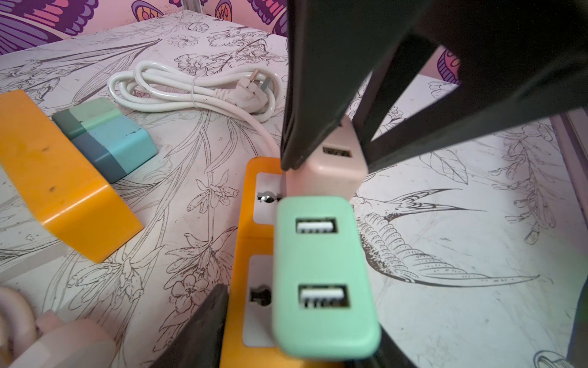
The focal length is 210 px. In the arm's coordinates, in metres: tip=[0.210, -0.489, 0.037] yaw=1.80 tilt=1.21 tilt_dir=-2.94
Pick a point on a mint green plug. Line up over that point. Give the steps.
Mint green plug: at (340, 335)
Spot straight below the gripper: (282, 311)
Gap right in the image ≈ 0.012 m
Gap up in the image ≈ -0.019 m
Image right, in the arm's axes = (cos(yaw), sin(yaw)) = (cos(1.80), sin(1.80)) = (-0.227, 0.974)
Image up, in the arm's axes = (-sin(yaw), cos(yaw)) = (-0.974, -0.227)
Move = gap right × image right + gap up × image up = 0.012 × (-0.227, 0.974) + (-0.019) × (-0.974, -0.227) = (0.016, 0.016) m
Target = tip + move = (0.210, -0.489) + (0.016, 0.016) = (0.226, -0.473) m
Distance to move = √(0.016² + 0.016²) = 0.023 m
Lined up before the move (within 0.02 m)? 0.023 ≥ 0.02, so no
